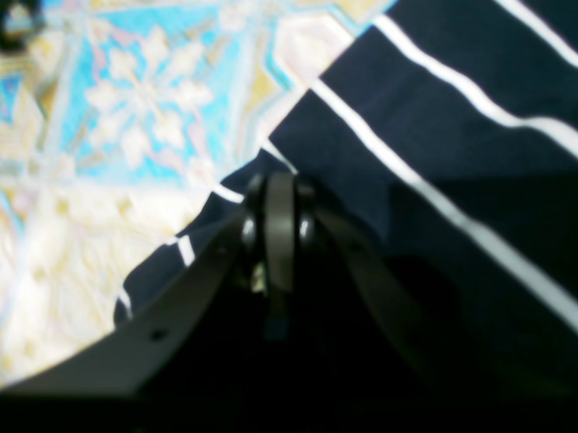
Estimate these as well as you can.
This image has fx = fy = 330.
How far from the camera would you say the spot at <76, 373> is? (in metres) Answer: Approximately 0.048 metres.
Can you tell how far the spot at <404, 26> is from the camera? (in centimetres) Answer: Approximately 12.8 centimetres.
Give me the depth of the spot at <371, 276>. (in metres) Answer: Approximately 0.072 metres.
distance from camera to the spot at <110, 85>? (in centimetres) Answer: Approximately 16.6 centimetres.
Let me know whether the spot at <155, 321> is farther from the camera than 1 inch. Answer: Yes.
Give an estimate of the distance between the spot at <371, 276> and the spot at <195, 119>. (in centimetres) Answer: Approximately 11.7 centimetres.
